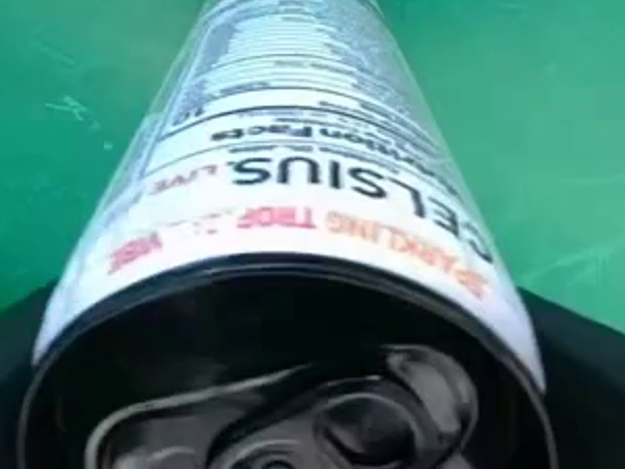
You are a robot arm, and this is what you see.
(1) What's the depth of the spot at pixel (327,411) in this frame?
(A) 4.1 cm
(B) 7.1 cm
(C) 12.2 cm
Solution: B
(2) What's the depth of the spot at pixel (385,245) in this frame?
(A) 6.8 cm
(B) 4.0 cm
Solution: A
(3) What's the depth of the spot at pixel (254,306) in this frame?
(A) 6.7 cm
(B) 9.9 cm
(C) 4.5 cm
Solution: A
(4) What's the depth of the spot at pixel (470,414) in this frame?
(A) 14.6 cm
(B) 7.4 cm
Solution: B
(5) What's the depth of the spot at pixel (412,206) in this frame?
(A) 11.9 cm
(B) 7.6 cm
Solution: B
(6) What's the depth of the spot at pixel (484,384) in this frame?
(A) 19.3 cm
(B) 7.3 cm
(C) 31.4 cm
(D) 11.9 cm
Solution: B
